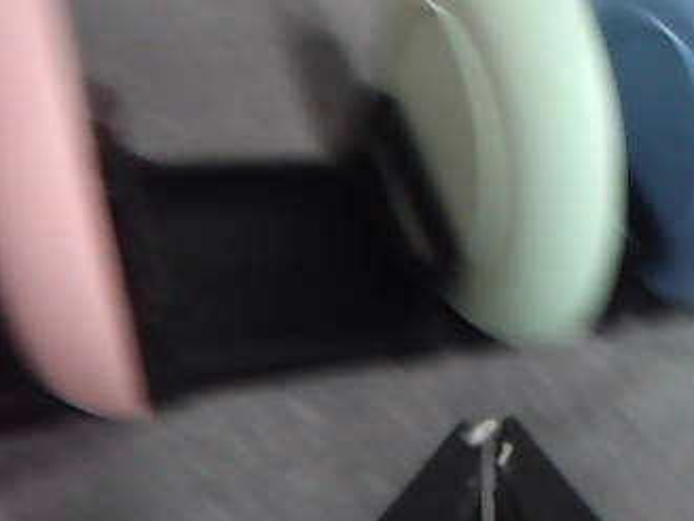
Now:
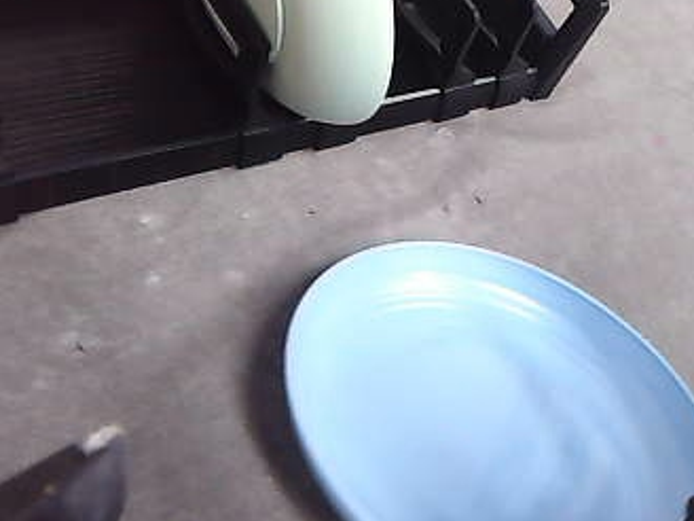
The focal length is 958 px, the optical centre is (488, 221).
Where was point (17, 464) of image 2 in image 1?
out of view
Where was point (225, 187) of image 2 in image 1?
[384, 386]
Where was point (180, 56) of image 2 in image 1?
[357, 240]
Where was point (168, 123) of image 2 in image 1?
[337, 311]
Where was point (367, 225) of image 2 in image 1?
hidden
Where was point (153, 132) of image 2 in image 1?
[322, 319]
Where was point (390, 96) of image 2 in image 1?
hidden
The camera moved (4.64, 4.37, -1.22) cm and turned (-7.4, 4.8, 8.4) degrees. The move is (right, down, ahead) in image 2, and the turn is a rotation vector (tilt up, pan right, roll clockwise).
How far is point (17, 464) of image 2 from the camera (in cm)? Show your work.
Match in image 1: out of view, so can't triangulate
Estimated depth ≈ 34.6 cm
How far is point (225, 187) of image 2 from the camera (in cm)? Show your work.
Match in image 1: (384, 386)
Lens distortion: small
Corrected for the turn = (384, 386) rotated by (7.4, -4.8, -8.4) degrees = (320, 281)
Shift in x = 320 - 225 = 95 px
Pixels from centre = 320 - 488 = -168 px
Depth = (focal length · move right - pixels from centre · move ahead) / shift = (958 · 4.64 - (-168) · (-1.22)) / 95 = (4445.12 - 204.96) / 95 = 4240.16 / 95 = 44.6 cm
